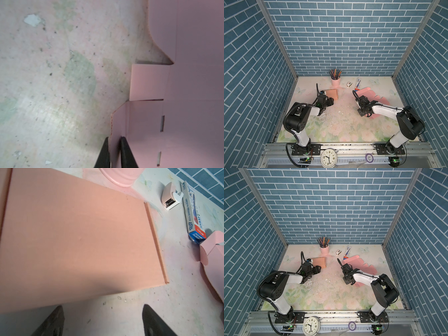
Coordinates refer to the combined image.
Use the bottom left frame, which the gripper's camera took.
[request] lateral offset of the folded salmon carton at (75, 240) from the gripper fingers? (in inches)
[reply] 0.9 in to the left
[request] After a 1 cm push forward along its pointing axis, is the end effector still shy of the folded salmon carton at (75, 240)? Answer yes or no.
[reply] yes
